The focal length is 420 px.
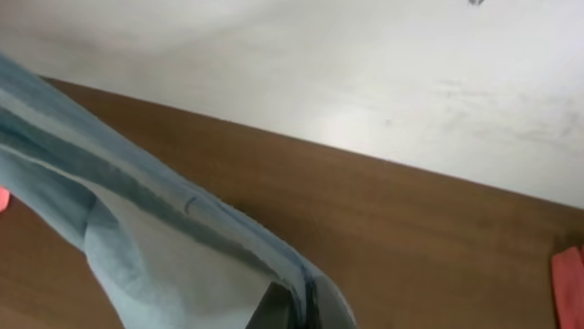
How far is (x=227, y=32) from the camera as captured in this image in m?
0.61

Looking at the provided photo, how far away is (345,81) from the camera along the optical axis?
60.3cm

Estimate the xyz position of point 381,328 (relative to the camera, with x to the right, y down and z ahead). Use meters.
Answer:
(0.121, 0.220, 0.569)

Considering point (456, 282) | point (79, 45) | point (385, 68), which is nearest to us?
point (385, 68)

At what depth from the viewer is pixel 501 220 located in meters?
0.64

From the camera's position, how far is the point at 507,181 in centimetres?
65.2

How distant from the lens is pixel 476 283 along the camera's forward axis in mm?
589

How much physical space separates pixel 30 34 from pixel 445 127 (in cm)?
79.8

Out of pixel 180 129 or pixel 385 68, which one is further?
pixel 180 129

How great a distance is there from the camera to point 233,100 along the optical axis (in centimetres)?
74.4

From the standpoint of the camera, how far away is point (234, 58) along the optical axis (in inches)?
25.58

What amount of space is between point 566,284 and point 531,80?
0.28 metres

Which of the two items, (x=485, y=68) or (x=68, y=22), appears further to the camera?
(x=68, y=22)

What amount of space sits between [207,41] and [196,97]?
0.525 ft

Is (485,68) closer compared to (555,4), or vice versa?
(555,4)

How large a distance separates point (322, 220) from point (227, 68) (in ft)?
0.95

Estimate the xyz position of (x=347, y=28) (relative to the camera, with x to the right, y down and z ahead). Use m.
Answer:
(0.072, -0.173, 0.522)

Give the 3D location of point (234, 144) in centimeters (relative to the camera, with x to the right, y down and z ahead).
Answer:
(-10.5, -3.7, 77.1)

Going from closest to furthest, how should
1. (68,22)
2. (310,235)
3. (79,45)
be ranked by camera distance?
(310,235) → (68,22) → (79,45)

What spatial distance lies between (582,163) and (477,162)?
0.14 meters

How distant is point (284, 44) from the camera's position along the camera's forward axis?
58.7 centimetres

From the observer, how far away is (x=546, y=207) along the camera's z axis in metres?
0.64

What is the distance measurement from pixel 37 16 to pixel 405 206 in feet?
2.41
